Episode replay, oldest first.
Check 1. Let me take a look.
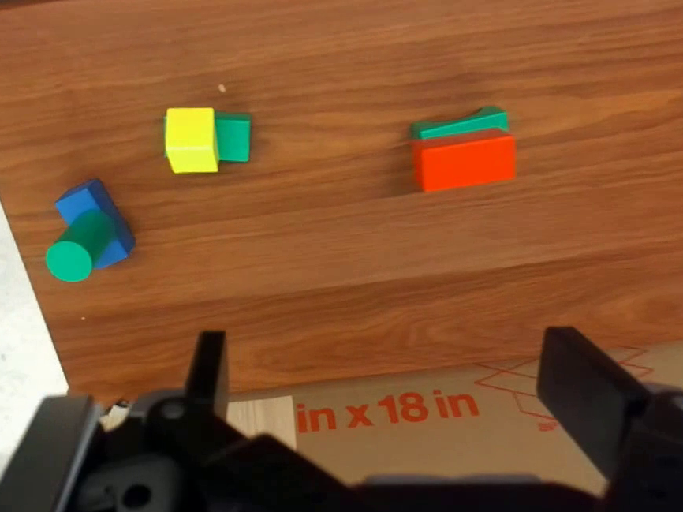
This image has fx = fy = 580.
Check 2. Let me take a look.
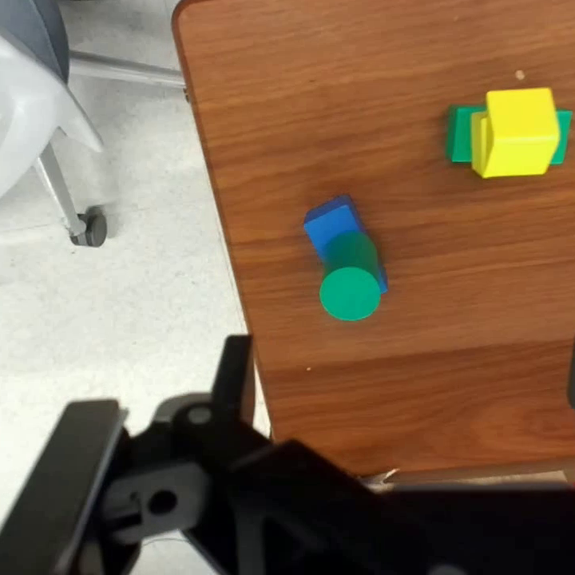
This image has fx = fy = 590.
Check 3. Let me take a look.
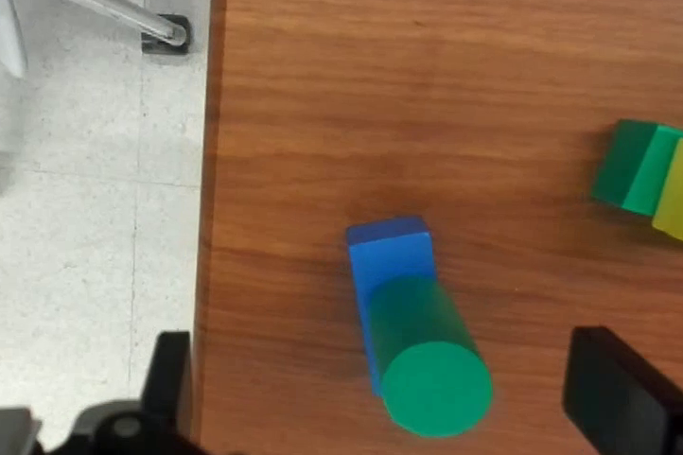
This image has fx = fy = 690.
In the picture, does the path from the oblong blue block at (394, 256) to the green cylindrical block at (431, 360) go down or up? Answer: down
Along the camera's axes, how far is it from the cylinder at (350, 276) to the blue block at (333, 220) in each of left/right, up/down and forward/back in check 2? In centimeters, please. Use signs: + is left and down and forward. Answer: (0.7, -3.3, 5.6)
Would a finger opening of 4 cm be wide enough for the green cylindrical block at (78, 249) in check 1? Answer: Yes
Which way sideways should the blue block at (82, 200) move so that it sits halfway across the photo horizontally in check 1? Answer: right
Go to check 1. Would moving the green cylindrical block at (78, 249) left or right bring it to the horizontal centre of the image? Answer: right
